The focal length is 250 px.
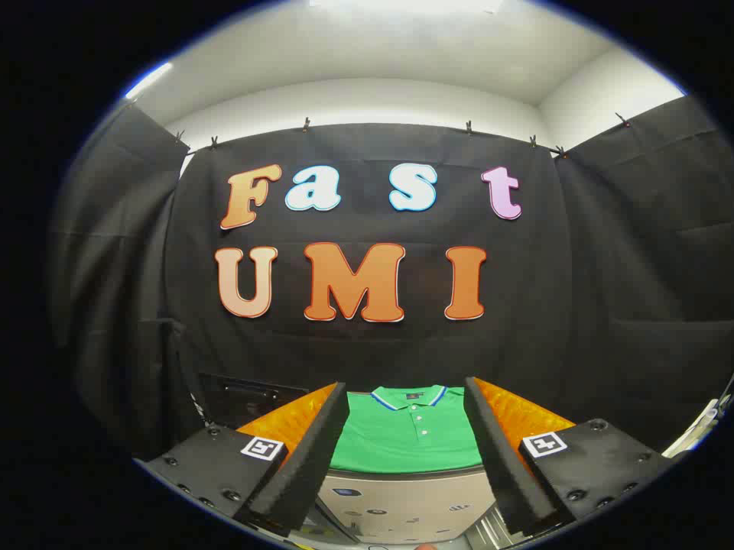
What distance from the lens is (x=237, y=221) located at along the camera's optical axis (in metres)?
0.960

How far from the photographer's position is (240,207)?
0.963 m

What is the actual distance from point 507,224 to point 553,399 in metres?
1.107

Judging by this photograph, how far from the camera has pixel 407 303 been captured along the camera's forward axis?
0.921m

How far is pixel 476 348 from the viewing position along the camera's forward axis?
90.4 centimetres

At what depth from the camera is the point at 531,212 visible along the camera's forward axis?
0.927 metres

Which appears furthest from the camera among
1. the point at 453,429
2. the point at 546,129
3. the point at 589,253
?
the point at 546,129

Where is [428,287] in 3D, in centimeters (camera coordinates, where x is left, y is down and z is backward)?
(-23.4, 5.5, -92.2)

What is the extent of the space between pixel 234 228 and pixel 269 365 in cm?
68.7

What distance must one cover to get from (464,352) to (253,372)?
916 mm

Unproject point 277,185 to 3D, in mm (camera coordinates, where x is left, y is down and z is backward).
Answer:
(406, -445, -966)

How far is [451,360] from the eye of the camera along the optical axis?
2.969 ft

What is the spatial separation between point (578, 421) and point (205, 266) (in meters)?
2.054

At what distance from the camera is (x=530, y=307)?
0.901m

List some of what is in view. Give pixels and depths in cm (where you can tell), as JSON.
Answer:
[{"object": "green polo shirt", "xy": [408, 439], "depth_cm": 34.5}, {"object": "pale panel", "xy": [408, 508]}]

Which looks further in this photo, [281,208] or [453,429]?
[281,208]

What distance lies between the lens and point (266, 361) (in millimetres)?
923

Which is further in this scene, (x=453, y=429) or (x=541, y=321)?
(x=541, y=321)
